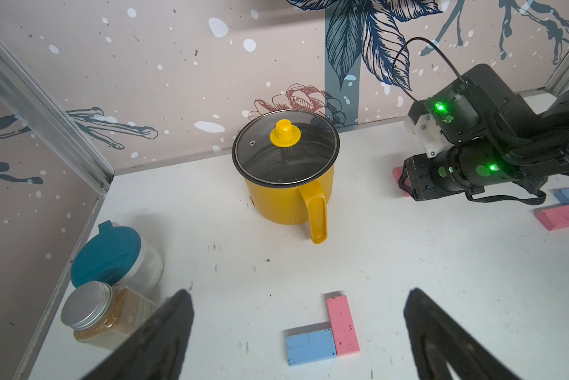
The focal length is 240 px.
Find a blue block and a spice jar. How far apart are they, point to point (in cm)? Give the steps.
Blue block: at (311, 347), depth ≈ 29.0 cm
Spice jar: at (104, 312), depth ≈ 25.2 cm
Difference across the image ≈ 23.3 cm
Depth difference = 29.0 − 25.2 = 3.8 cm
Total distance = √(difference across the image² + depth difference²) = √(23.3² + 3.8²) = 23.6 cm
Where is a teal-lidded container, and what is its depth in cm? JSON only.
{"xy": [116, 258], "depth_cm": 31.4}
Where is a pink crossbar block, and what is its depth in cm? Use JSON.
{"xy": [337, 305], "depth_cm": 31.8}
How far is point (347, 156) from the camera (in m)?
0.521
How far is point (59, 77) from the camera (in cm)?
42.0
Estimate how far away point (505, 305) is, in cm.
31.8
